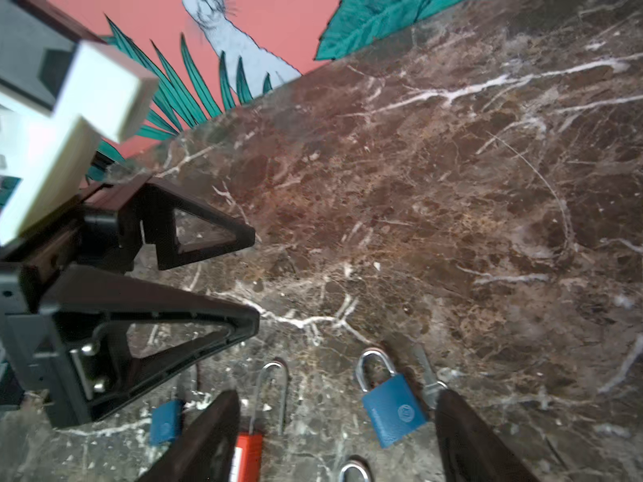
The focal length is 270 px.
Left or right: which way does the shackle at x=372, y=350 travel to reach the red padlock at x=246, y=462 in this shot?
left
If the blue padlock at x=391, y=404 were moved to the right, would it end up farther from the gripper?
yes
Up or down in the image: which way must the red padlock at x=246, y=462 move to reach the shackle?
up
